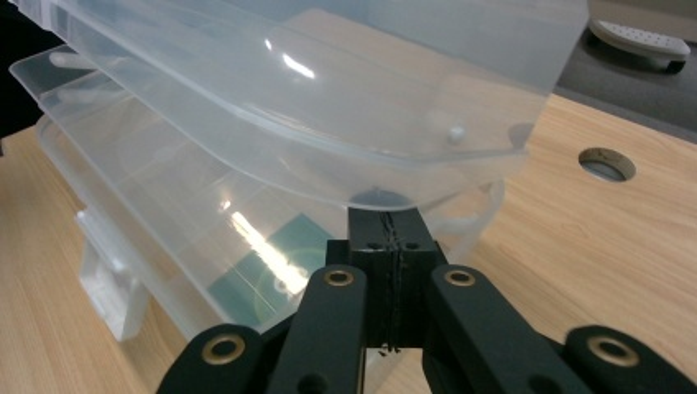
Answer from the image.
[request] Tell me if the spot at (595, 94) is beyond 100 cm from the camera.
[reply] Yes
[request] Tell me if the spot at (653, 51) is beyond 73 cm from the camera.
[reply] Yes
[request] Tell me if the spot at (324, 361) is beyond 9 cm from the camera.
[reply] No
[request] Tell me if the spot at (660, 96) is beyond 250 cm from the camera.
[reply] No
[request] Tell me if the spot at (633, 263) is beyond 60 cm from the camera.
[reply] No
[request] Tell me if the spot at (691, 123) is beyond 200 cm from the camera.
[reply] No
